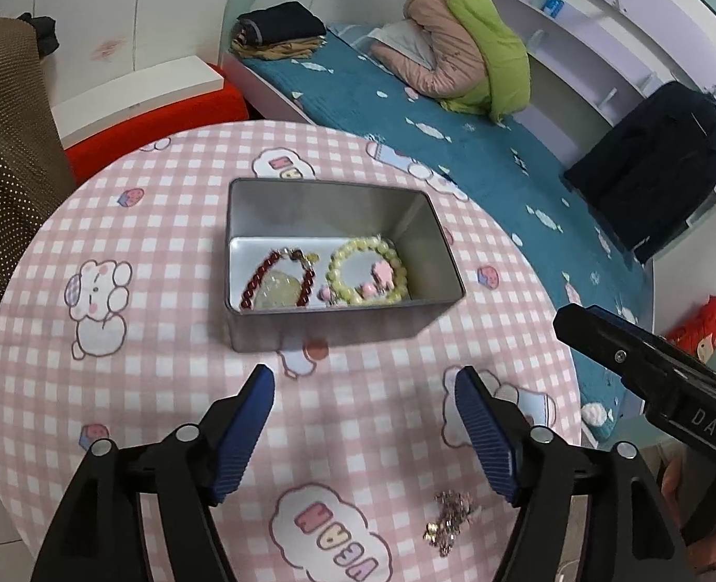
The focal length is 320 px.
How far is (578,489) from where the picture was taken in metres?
0.060

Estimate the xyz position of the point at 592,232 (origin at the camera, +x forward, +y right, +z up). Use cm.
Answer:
(105.7, 97.8, 24.4)

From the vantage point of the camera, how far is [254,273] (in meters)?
0.224

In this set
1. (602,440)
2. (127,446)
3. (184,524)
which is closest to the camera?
(184,524)

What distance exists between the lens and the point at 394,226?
0.866 ft

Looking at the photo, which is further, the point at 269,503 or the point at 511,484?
the point at 269,503

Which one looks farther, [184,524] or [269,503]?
[269,503]

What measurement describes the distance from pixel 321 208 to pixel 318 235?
0.033 m

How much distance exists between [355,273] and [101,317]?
202 millimetres

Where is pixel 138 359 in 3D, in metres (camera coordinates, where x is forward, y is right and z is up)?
(0.173, -0.146, -0.045)

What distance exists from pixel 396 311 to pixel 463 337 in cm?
10.8

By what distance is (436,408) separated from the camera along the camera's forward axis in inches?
8.81

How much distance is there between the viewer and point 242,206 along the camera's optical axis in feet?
0.672

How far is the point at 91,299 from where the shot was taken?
6.90 inches

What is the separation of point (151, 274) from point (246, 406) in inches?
6.58

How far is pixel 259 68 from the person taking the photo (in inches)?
34.88

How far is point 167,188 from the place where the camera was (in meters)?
0.239

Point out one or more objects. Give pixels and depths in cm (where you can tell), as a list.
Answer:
- dark red bead bracelet (306,287)
- small chain (450,518)
- teal quilted bed (468,161): 94.5 cm
